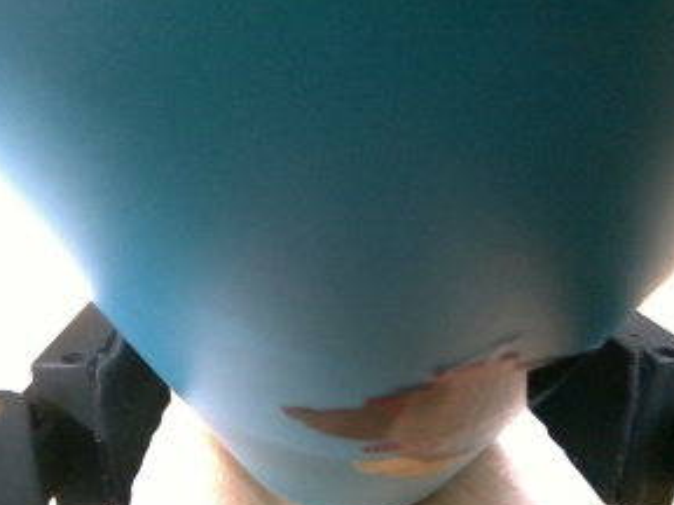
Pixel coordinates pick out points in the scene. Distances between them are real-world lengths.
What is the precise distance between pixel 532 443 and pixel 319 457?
0.230 ft

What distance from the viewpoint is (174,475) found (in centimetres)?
11.2

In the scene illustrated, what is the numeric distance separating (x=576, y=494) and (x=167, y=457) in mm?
89

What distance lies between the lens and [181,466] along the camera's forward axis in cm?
11.3

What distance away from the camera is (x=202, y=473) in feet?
0.367

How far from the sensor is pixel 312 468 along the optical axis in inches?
2.73

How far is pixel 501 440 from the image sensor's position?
0.116 m

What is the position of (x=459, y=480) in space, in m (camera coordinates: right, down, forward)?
(0.026, 0.049, 0.111)

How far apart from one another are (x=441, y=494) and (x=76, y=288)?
111 millimetres

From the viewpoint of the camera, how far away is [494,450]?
11.5cm

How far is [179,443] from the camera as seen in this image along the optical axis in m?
0.116

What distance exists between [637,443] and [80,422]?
76mm

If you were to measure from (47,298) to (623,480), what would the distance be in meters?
0.142

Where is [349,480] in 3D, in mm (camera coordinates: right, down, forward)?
(2, 38, 85)

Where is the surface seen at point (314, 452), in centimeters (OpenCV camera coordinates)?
(-0.3, 2.6, 6.5)

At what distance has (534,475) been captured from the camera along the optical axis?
0.112 meters

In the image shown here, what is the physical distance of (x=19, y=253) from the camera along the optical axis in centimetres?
15.1
